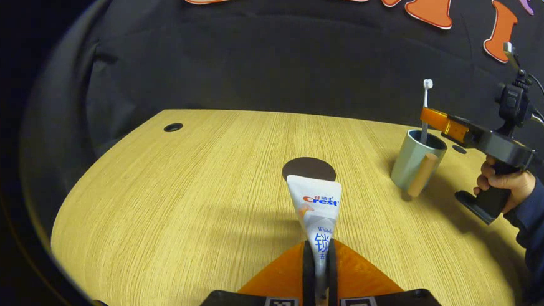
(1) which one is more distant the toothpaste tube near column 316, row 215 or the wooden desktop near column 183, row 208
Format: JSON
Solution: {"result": "wooden desktop"}
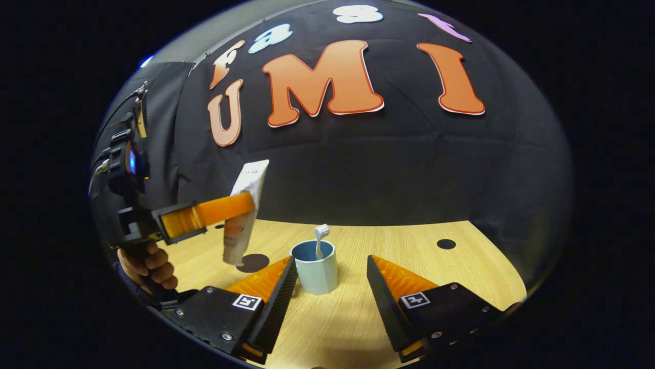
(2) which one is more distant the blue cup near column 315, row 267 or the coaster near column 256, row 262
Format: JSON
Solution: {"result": "coaster"}
